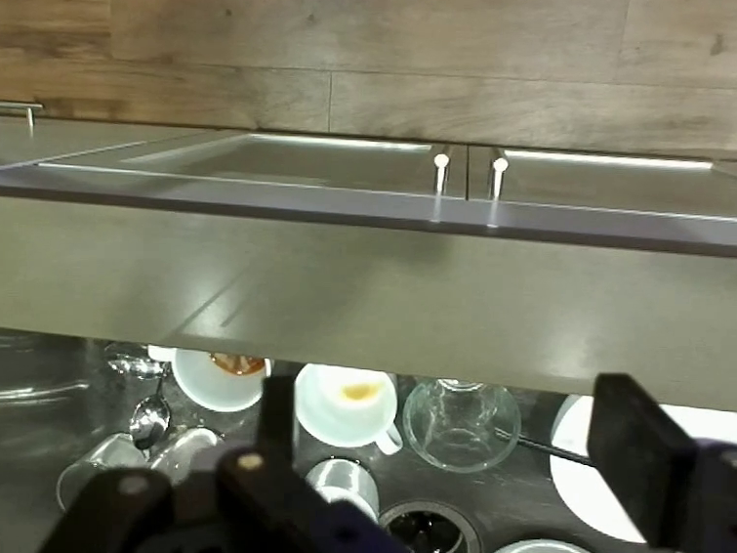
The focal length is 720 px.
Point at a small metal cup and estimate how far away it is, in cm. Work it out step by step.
Pixel: (339, 478)
Endpoints: (312, 469), (378, 496)
Span in pixels = √((378 − 312)² + (496 − 469)²) = 71 px
Actual span ≈ 7.0 cm
Distance from the camera = focal length × actual span ÷ span in pixels = 720 × 7.0 ÷ 71 = 71.0 cm
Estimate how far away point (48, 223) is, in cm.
47.4
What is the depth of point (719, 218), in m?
0.48
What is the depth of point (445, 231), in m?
0.43
